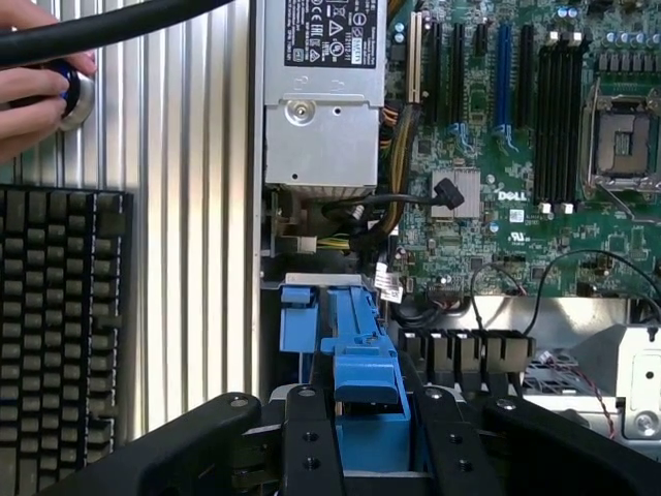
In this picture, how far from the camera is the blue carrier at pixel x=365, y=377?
4.5 inches

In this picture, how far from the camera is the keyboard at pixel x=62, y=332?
14.5 inches

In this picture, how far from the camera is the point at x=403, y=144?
11.4 inches

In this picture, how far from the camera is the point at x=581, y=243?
15.0 inches

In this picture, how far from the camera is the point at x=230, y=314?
15.7 inches

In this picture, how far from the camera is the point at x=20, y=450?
14.9 inches

